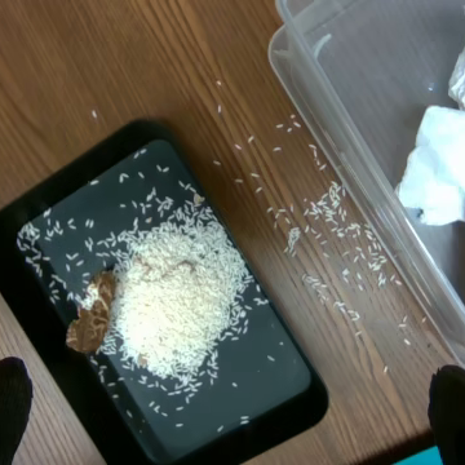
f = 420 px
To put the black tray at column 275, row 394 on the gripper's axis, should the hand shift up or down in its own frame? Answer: For pointing at the black tray at column 275, row 394, the required vertical shift in the end effector's frame is down.
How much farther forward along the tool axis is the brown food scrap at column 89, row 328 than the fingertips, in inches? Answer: Moving straight along its axis, the tool tip reaches the level of the brown food scrap at column 89, row 328 after 8 inches.
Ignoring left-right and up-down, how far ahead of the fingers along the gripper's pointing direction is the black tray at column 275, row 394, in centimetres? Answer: The approach-axis offset between the TCP and the black tray at column 275, row 394 is 19 centimetres.
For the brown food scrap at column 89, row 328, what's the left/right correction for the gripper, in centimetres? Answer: Lining my fingers up with the brown food scrap at column 89, row 328 takes a sideways move of 12 centimetres to the left.
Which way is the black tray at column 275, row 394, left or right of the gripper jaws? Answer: The side of the gripper that the black tray at column 275, row 394 is on is the right.
